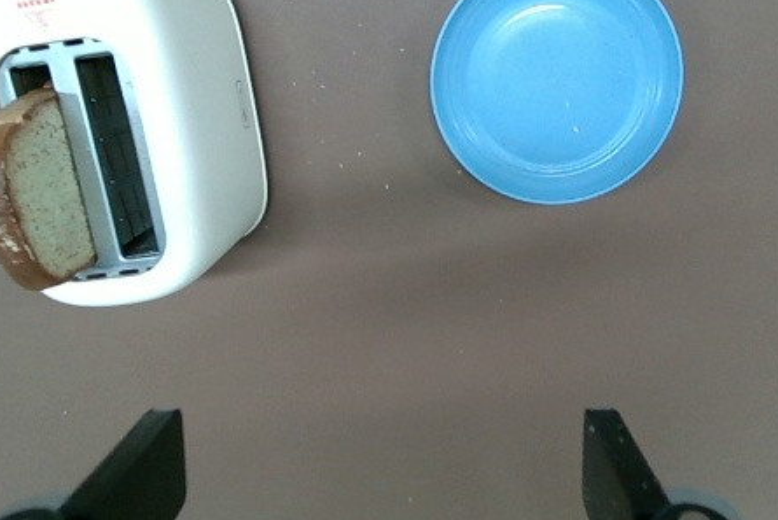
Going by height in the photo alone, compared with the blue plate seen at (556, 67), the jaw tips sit lower.
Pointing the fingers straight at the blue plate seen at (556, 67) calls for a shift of 0.113 m right and 0.108 m up.
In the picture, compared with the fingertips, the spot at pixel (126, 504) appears lower.
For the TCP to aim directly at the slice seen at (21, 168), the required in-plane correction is 0.214 m left and 0.043 m up.
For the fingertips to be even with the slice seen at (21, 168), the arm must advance 0.209 m.
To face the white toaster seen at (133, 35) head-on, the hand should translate 0.166 m left and 0.119 m up.
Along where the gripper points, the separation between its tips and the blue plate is 0.396 m.
